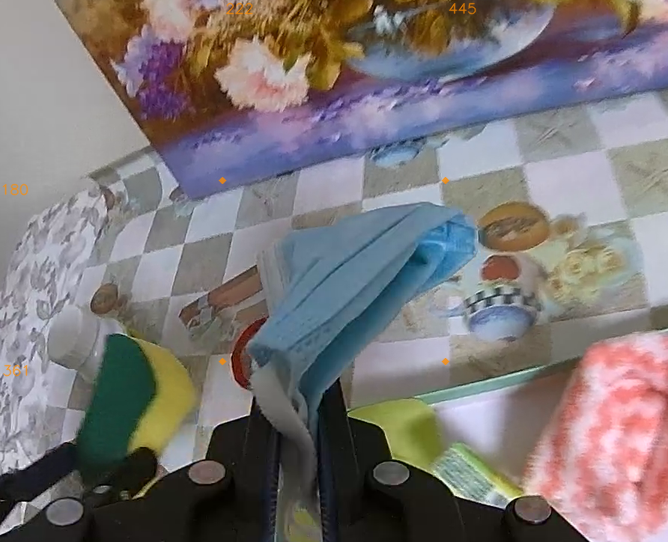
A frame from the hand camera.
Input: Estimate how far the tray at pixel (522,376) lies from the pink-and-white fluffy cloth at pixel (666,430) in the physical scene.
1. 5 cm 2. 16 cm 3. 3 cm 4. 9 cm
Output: 4
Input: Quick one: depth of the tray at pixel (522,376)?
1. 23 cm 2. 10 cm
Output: 1
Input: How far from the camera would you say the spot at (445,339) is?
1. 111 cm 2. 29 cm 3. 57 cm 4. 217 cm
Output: 2
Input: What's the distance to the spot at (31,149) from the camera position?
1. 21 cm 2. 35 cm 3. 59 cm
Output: 3
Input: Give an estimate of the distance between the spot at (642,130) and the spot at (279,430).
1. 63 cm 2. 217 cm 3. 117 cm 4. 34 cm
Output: 4
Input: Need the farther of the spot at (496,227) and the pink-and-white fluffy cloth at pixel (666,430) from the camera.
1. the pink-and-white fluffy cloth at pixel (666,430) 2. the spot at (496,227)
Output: 2
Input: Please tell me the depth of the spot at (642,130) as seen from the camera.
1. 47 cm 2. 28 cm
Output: 2
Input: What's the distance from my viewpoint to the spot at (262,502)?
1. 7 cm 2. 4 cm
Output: 1
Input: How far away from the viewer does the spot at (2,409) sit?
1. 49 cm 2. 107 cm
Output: 1
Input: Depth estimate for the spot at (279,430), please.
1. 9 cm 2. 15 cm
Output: 1
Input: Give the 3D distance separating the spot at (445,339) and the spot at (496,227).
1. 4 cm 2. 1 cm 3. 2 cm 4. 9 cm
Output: 4
